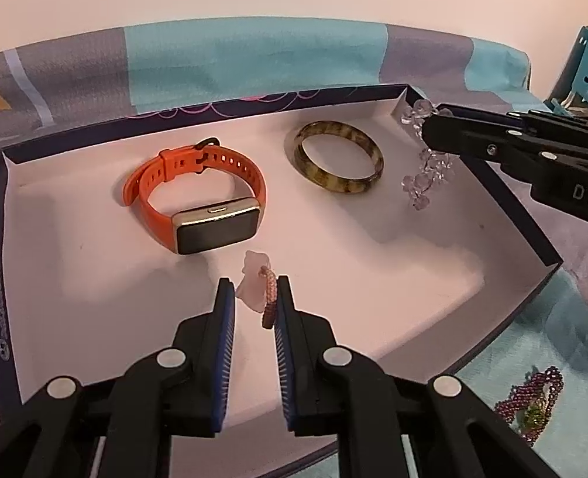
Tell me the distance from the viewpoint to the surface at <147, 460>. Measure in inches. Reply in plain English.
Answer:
Relative to the camera, the surface at <147, 460> sits at a depth of 2.0 inches.
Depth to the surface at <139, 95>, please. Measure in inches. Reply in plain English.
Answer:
The distance between the camera and the surface at <139, 95> comes out to 9.6 inches.
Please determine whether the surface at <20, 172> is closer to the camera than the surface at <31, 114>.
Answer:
Yes
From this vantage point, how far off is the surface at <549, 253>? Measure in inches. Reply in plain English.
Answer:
Relative to the camera, the surface at <549, 253> sits at a depth of 7.8 inches.
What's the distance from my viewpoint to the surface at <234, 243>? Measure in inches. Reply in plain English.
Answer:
The surface at <234, 243> lies at roughly 7.1 inches from the camera.
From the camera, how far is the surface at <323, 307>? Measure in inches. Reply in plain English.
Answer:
Along the camera's viewing axis, the surface at <323, 307> is 6.8 inches out.
